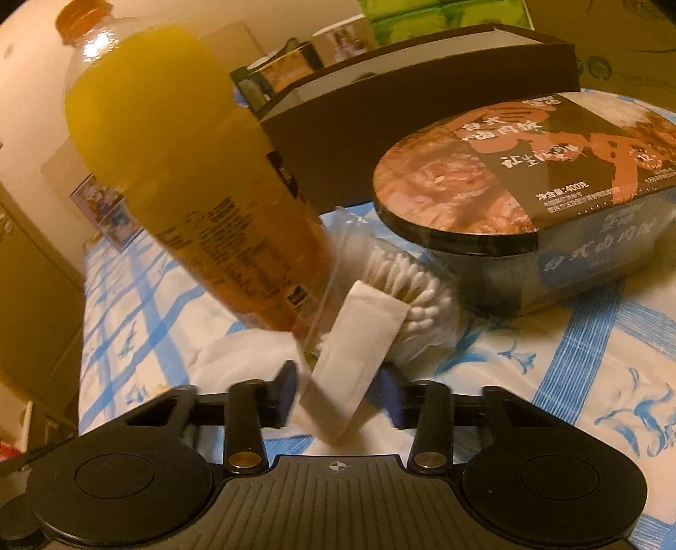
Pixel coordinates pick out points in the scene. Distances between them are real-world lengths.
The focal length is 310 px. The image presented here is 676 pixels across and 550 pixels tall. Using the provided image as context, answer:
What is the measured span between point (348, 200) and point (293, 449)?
9.22 inches

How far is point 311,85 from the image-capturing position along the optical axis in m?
0.42

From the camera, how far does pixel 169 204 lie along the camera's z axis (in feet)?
0.41

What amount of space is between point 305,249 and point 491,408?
0.13 m

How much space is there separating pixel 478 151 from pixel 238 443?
6.17 inches

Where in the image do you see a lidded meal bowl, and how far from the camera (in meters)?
(528, 178), 0.108 meters

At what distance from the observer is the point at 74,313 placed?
1.27 meters

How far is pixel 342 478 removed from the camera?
5.3cm

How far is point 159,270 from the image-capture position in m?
0.45

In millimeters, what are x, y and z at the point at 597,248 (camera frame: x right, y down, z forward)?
(120, -20, 108)

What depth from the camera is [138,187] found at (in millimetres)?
120

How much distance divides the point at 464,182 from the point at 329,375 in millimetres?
112

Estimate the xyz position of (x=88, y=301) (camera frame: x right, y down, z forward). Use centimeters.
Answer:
(-59.7, 2.4, 59.0)

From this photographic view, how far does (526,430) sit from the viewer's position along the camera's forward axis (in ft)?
0.20

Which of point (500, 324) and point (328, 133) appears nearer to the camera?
point (500, 324)

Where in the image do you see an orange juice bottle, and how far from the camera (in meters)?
(190, 182), 0.123 meters

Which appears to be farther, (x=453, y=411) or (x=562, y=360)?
(x=562, y=360)

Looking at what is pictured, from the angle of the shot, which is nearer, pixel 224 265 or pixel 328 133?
pixel 224 265

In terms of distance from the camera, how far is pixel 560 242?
0.325 feet

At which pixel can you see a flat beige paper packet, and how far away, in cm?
(359, 334), 15.0 cm
